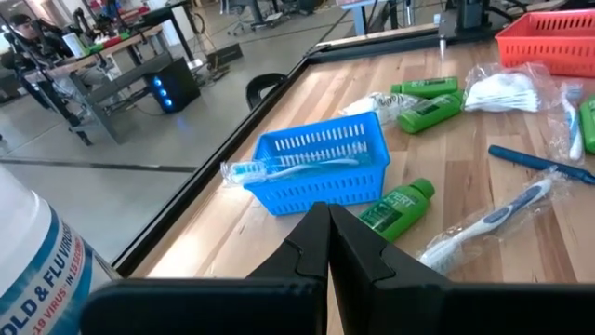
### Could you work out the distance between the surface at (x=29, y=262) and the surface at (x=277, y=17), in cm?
568.1 cm

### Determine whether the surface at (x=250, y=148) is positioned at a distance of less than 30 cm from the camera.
No

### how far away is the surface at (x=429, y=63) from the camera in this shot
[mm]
579 mm

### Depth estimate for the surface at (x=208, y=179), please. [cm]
46.2 cm

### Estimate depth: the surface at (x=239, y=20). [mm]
5098 mm

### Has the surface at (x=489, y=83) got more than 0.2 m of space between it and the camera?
Yes

